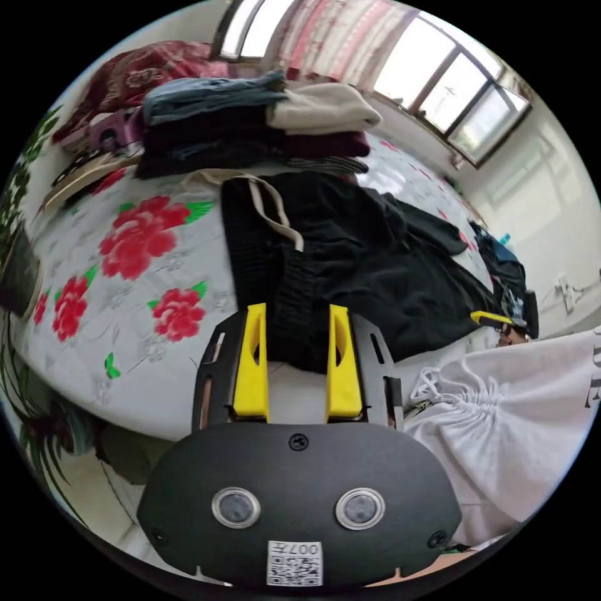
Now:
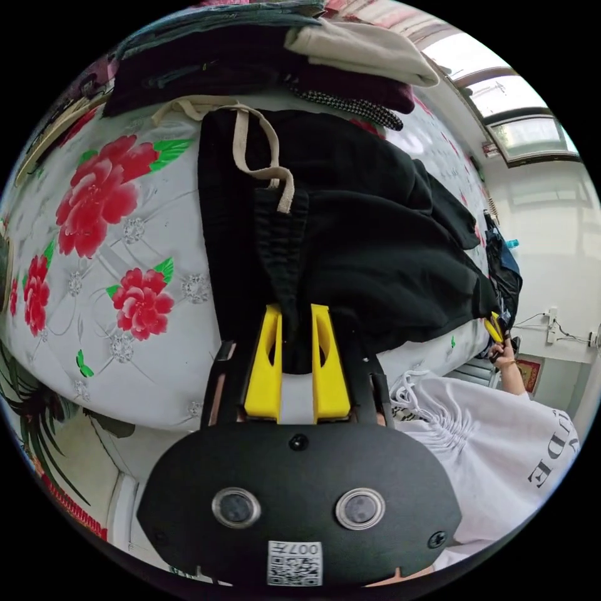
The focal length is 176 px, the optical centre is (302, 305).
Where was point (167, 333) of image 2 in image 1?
[198, 335]
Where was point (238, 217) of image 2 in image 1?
[254, 252]
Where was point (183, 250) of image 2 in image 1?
[214, 275]
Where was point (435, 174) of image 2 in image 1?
[407, 200]
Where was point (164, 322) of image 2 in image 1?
[196, 327]
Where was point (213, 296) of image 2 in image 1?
[238, 307]
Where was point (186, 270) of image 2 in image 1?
[217, 289]
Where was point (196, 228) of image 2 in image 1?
[224, 261]
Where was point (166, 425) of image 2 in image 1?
[184, 429]
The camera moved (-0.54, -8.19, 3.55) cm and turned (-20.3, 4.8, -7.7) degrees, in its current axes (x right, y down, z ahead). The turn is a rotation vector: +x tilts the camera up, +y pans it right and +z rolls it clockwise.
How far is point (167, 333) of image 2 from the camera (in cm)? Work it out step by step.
In image 1: (198, 335)
Lens distortion: too large to triangulate
Depth ~ 15.8 cm
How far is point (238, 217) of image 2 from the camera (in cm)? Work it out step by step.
In image 1: (254, 252)
Lens distortion: too large to triangulate
Depth ~ 18.0 cm
